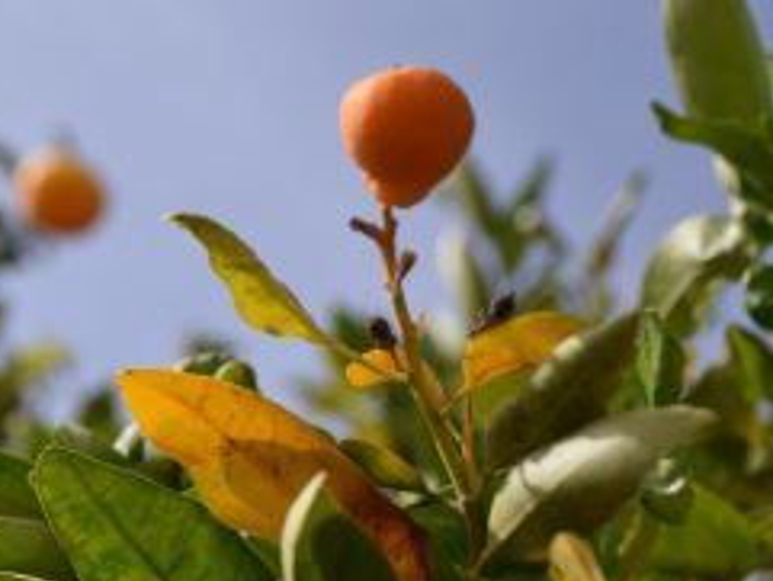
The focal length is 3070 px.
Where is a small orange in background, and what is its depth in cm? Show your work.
Position in the image: (405, 130)
Opposite edges: (386, 203), (421, 65)
Size in the image = sqrt((421 - 386)^2 + (203 - 65)^2) = 142 px
Physical size ≈ 3.3 cm
Depth = focal length * physical size / size in the image = 3070 * 3.3 / 142 = 71.3 cm
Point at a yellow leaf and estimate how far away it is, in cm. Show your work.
Position in the image: (264, 463)
Opposite edges: (120, 377), (424, 556)
Size in the image = sqrt((424 - 120)^2 + (556 - 377)^2) = 353 px
Physical size ≈ 8.1 cm
Depth = focal length * physical size / size in the image = 3070 * 8.1 / 353 = 70.4 cm
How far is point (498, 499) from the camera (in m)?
0.685
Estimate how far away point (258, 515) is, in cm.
70.6
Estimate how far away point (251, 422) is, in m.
0.705
